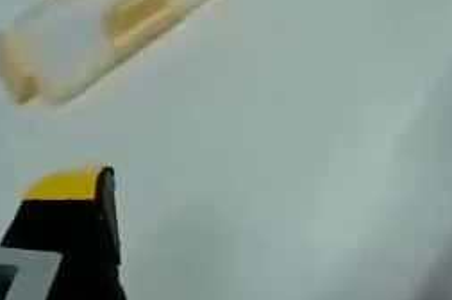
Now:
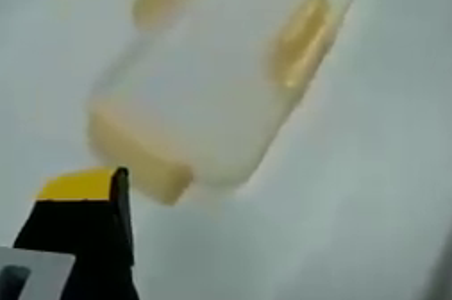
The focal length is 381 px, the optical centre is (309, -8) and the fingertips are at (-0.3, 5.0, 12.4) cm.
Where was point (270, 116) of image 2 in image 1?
[98, 64]
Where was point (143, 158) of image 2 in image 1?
[14, 69]
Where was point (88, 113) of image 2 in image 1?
out of view
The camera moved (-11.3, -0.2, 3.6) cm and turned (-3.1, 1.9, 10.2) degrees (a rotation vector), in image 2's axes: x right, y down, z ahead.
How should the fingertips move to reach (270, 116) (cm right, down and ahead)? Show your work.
Same point in image 1: (98, 64)
Lens distortion: too large to triangulate
Depth by eye ≈ 18.2 cm
Right of the camera ≈ -1.9 cm
Down from the camera ≈ 6.2 cm
Offset = (right, down, depth) − fingertips = (-1.9, 6.2, 18.2) − (-0.3, 5.0, 12.4) = (-1.6, 1.2, 5.8) cm
Between the fingers? no
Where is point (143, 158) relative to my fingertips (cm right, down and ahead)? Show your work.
Same point in image 1: (14, 69)
Lens distortion: too large to triangulate
Depth by eye ≈ 15.4 cm
Right of the camera ≈ -7.8 cm
Down from the camera ≈ 7.8 cm
Offset = (right, down, depth) − fingertips = (-7.8, 7.8, 15.4) − (-0.3, 5.0, 12.4) = (-7.5, 2.8, 3.0) cm
Between the fingers? no
